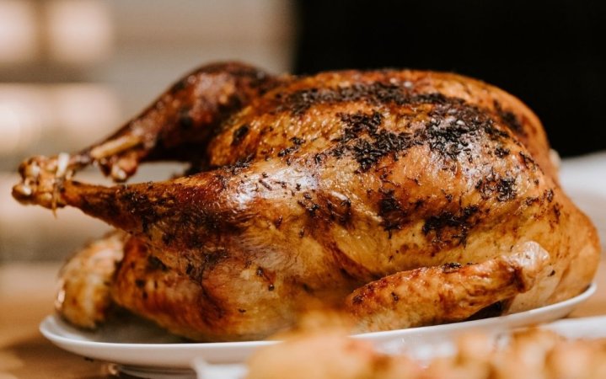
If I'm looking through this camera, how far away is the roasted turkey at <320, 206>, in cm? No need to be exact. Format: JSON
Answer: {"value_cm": 75}
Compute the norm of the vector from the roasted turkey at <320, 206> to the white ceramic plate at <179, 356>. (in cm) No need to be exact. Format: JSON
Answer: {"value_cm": 14}
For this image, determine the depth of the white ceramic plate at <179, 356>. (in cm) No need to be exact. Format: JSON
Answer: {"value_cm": 72}
